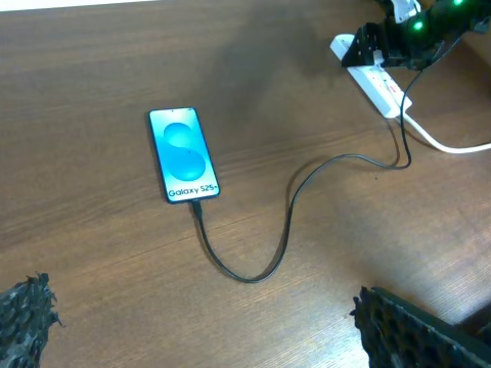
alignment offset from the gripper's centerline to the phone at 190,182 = 0.027 meters to the left, then 0.129 meters down
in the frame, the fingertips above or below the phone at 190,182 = below
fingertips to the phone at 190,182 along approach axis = 0.347 meters
